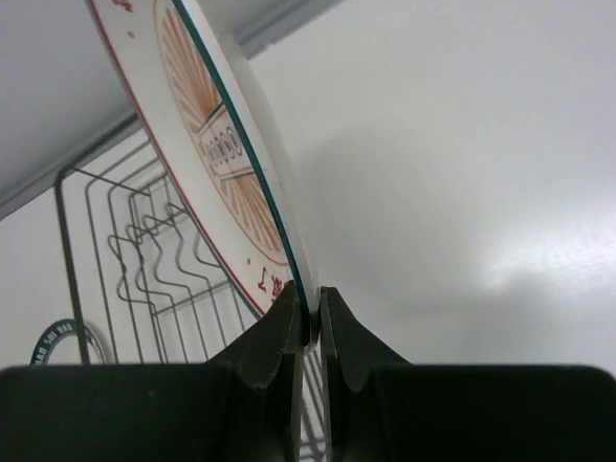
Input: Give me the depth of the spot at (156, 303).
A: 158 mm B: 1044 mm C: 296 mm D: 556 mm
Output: D
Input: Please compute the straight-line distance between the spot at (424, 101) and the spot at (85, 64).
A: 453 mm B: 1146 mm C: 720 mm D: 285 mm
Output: A
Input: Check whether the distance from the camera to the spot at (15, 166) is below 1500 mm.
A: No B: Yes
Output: B
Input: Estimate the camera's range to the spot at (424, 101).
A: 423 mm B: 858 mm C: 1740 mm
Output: A
